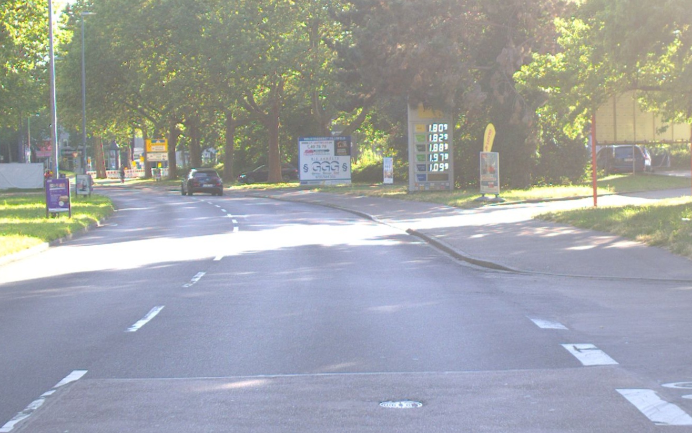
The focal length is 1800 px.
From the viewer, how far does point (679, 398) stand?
11527mm

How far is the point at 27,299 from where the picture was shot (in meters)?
21.6

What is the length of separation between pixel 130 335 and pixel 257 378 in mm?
3571

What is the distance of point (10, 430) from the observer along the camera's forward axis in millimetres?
10662

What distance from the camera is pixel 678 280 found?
23.2 m

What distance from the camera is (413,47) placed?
65617 mm

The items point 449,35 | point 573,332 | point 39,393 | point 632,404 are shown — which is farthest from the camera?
point 449,35

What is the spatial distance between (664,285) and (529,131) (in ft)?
140

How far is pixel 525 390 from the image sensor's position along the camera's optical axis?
11880 mm

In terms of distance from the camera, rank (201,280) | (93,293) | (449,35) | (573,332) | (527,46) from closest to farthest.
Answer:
(573,332) → (93,293) → (201,280) → (527,46) → (449,35)

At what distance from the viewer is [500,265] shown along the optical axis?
84.1 ft

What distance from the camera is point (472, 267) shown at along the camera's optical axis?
26292 millimetres

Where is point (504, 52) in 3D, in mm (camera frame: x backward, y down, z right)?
(-65287, -5912, 5747)

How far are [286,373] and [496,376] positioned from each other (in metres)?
1.55

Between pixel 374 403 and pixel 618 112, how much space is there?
34.5 meters

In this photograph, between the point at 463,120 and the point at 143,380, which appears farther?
the point at 463,120

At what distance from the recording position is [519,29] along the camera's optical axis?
65350mm

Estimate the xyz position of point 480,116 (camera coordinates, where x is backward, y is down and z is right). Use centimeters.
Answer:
(-7175, -397, 536)

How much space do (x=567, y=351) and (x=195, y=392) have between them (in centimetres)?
359

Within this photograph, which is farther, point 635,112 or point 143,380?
point 635,112

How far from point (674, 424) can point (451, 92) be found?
61.4 metres

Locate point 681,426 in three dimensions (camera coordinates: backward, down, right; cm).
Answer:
(-1020, 118, 190)

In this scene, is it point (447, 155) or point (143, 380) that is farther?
point (447, 155)
